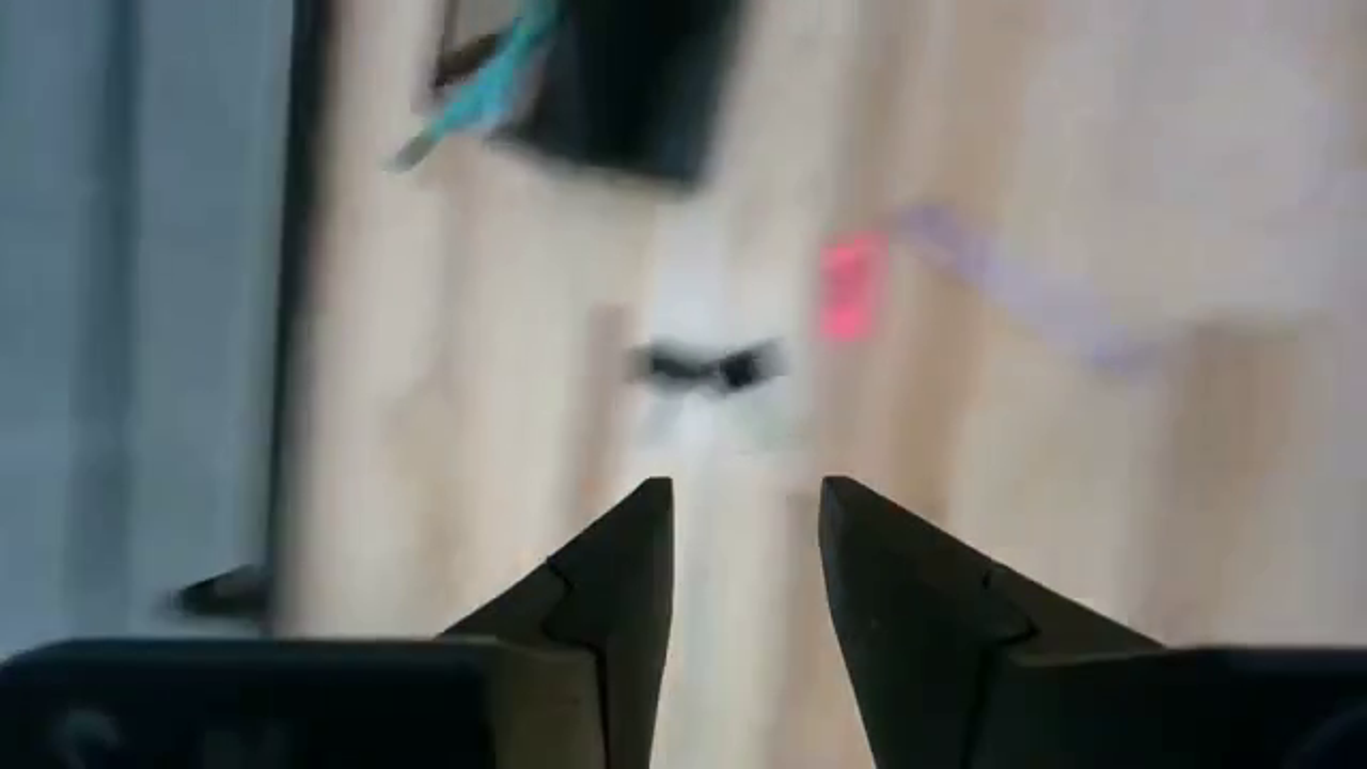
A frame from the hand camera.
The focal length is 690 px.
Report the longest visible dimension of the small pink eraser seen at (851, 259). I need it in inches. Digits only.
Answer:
2.1
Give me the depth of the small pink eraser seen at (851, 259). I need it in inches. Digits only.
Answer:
14.0
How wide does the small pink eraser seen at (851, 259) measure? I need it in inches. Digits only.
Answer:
1.1
